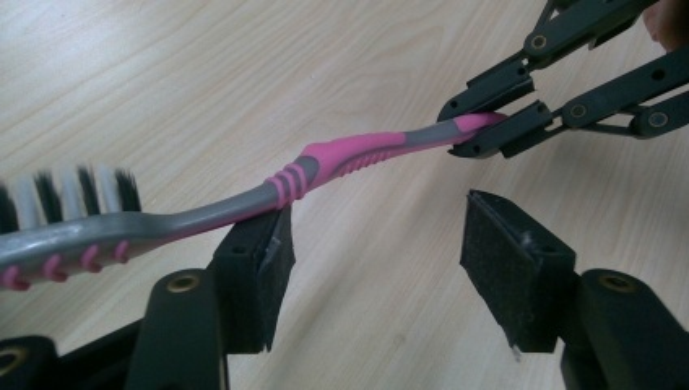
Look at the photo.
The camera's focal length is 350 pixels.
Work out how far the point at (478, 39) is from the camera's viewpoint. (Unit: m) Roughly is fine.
0.27 m
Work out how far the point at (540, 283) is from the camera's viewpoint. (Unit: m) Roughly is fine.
0.07 m
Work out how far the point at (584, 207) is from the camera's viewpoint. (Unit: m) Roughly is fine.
0.22 m
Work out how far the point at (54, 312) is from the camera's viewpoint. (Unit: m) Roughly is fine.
0.15 m
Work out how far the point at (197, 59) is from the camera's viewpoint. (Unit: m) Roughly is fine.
0.22 m
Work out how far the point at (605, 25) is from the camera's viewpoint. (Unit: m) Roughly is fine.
0.13 m
